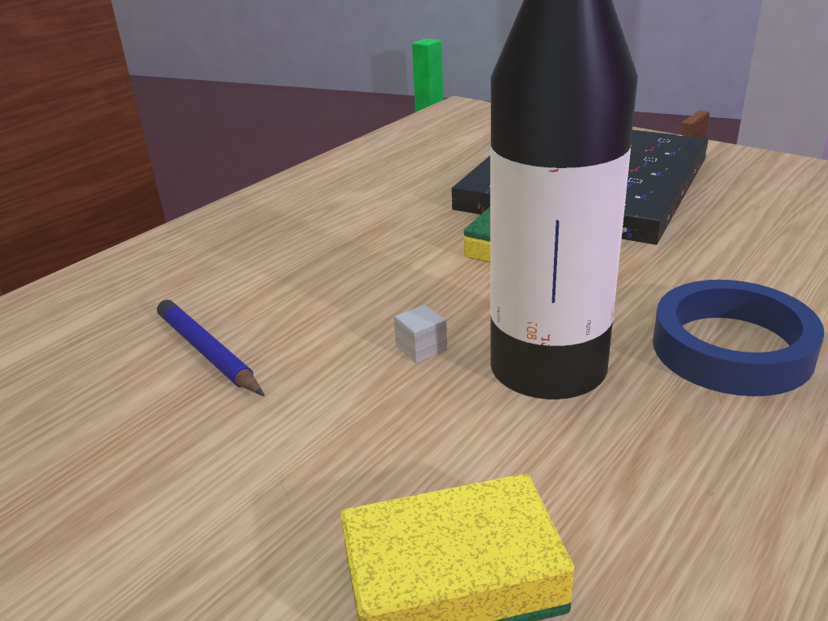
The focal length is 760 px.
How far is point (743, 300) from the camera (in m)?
0.521
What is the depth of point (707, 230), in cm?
64.7
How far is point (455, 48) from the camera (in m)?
3.508
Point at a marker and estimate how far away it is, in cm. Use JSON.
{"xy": [209, 347], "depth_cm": 51.1}
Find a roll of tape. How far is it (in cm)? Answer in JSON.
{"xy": [732, 364], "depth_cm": 45.1}
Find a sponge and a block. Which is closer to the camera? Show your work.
Sponge: pixel (458, 555), depth ≈ 33.1 cm
Block: pixel (420, 333), depth ≈ 49.5 cm
Depths: 33.1 < 49.5
Closer to the camera: sponge
